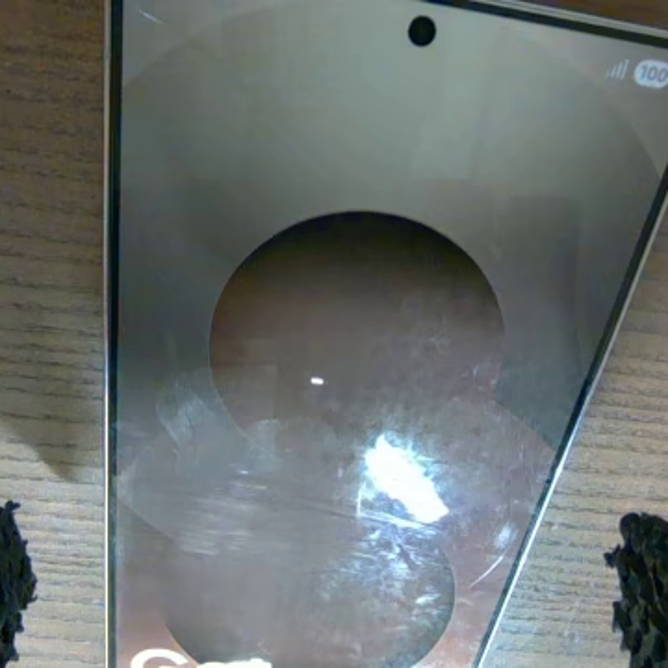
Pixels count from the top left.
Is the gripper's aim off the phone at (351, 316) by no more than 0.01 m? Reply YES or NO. NO
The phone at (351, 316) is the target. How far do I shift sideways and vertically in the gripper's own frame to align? 0.003 m right, then 0.031 m up
